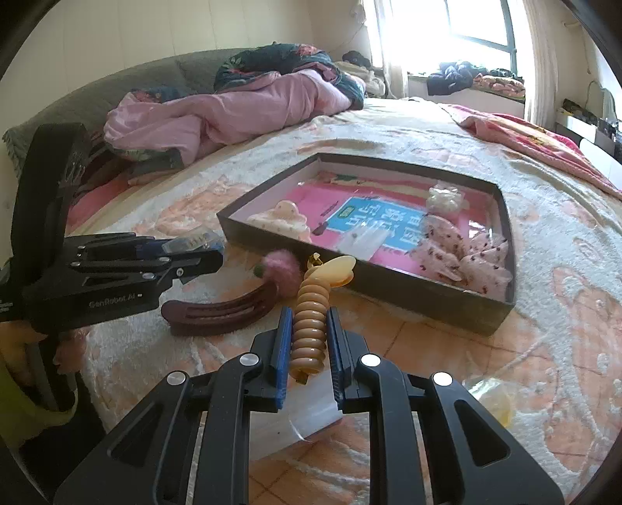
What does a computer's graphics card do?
It processes and produces the images shown on the screen.
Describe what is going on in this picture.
A black gripper reaches over a bed, with a coiled tan item between its jaws, while a second black gripper is held by a hand at the left. Hair accessories and an open box lie on a patterned bed cover. Rumpled blankets and a bright window are in the background.
what's the real distance the spot at pixel (229, 172) to the dark brown hair clip at (222, 309)
In centimetres, please.
Estimated: 39.6 centimeters.
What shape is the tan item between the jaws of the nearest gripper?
It is a coiled spiral, like a spring.
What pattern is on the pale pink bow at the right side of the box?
It has small dark dots on it.
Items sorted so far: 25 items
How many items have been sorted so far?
25 items
